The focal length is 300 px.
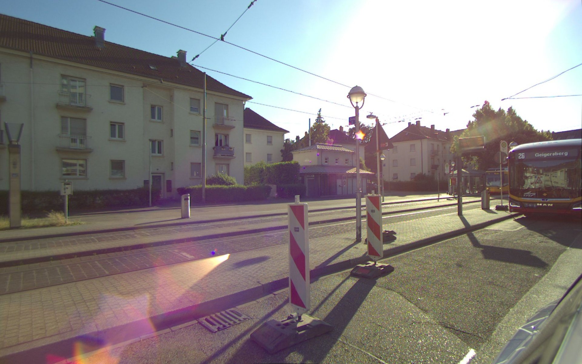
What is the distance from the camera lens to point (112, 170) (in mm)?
23587

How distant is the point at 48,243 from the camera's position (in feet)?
27.8

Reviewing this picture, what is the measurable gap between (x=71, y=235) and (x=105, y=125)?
16.2 m

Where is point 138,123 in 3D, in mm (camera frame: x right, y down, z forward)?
(-12159, -4305, 24709)

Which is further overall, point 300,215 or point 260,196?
point 260,196

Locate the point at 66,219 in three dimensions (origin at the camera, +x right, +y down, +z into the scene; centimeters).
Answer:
(-1028, 184, 1403)

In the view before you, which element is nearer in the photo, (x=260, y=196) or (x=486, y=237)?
(x=486, y=237)

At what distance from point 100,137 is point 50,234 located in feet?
51.5

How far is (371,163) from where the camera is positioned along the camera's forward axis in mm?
78076

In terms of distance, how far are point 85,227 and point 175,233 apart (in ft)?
13.6

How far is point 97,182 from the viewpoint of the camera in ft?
74.5

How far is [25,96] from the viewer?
2008 centimetres

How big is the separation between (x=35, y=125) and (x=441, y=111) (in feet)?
84.1

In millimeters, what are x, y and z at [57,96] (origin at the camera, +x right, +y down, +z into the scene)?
(-16143, -5543, 21129)

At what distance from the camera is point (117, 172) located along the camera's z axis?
2379 cm

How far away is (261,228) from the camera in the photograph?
32.7 feet

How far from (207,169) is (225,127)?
178 inches

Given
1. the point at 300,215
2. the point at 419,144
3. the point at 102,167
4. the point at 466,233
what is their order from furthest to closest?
1. the point at 419,144
2. the point at 102,167
3. the point at 300,215
4. the point at 466,233

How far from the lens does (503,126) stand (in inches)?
1910

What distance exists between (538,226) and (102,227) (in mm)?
15009

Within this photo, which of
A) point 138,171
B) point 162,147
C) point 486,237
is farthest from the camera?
point 162,147

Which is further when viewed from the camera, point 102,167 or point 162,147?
point 162,147

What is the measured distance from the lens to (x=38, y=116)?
807 inches
